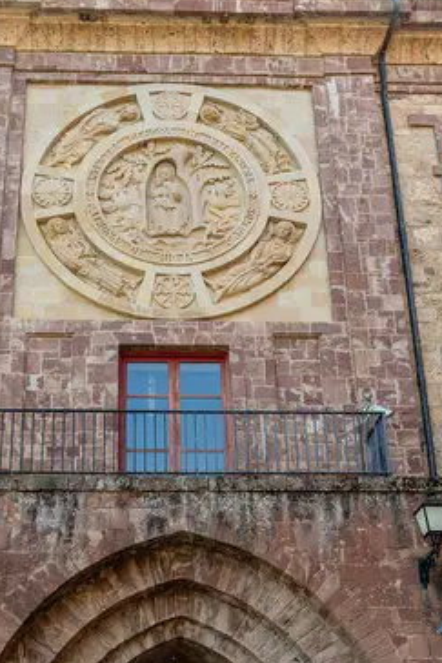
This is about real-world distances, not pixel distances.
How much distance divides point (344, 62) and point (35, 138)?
194 inches

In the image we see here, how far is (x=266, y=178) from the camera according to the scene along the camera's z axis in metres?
14.8

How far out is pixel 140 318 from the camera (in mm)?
13616

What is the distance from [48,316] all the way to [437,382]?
17.6 ft

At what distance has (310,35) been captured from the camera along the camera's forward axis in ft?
51.6

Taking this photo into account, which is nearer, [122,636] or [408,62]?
[122,636]

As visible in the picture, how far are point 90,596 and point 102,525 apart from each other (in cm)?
87

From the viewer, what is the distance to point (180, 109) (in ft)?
49.7

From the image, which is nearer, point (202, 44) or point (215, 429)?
point (215, 429)

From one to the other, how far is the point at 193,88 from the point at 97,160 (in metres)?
1.97

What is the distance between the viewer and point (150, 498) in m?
11.4

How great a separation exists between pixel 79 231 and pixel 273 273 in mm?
2830

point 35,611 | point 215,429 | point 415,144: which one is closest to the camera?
point 35,611

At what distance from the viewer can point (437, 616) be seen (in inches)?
434

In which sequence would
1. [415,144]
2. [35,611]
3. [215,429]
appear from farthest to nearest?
[415,144] > [215,429] > [35,611]

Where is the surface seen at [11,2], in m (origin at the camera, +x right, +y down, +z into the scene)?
(-3.14, -4.94, 15.10)

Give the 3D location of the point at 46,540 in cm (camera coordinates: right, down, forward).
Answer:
(-197, 236, 1109)

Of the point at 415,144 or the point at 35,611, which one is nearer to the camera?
the point at 35,611

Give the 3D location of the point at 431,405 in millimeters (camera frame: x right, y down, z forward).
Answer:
(2821, 999, 13302)

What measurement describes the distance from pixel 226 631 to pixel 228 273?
5025mm

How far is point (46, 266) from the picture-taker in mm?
13889

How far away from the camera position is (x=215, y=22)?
1557 centimetres

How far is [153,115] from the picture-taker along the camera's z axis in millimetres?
15073
